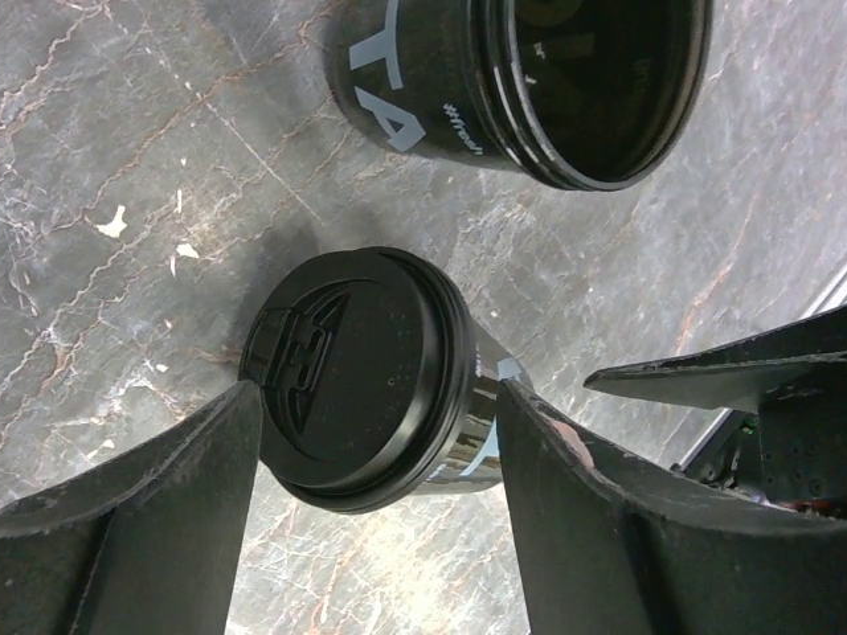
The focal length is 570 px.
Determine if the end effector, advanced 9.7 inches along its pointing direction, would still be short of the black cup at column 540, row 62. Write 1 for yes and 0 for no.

0

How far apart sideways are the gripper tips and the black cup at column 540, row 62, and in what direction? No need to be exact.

About 6 centimeters right, I think.

